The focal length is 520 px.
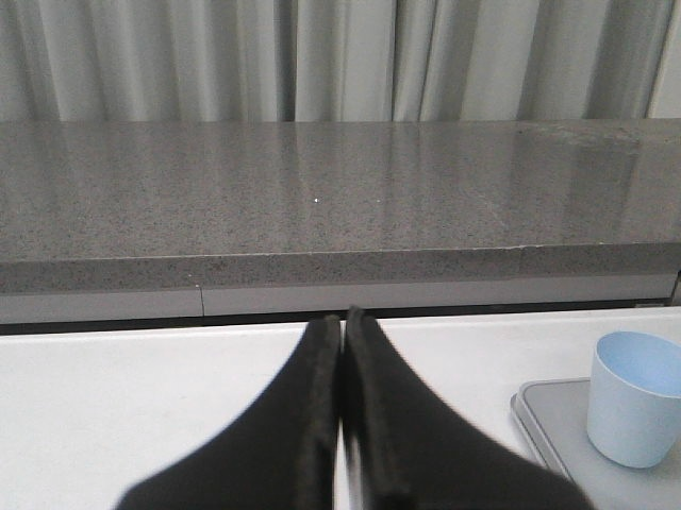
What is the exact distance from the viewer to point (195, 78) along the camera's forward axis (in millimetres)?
1104

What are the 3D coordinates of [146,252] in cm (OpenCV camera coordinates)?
(-21.6, 2.3, 58.0)

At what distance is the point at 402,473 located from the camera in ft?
0.203

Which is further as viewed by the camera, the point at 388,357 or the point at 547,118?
the point at 547,118

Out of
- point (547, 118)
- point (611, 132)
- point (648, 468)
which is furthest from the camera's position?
point (547, 118)

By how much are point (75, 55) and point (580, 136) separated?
1.034m

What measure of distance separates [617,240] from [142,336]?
0.566 m

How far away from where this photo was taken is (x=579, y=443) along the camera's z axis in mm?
422

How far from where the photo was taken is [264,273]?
1.947 feet

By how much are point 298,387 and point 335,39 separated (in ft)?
3.597

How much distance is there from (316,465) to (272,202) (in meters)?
0.661

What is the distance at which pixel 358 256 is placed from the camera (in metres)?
0.591

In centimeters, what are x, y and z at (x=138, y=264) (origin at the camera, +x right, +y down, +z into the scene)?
(-22.1, 3.6, 57.3)

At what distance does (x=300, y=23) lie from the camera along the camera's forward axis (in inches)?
41.76

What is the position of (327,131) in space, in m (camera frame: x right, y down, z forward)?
(-0.030, -0.208, 1.081)

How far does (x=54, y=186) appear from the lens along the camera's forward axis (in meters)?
0.758

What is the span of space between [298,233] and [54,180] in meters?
0.415

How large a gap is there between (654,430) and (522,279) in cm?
27.1

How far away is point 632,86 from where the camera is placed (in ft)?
3.911

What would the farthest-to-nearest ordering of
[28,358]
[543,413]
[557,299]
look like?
[557,299] > [28,358] > [543,413]

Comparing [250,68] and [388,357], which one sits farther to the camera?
[250,68]

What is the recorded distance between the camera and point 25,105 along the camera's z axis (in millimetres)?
1107

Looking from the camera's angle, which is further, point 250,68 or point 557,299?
point 250,68
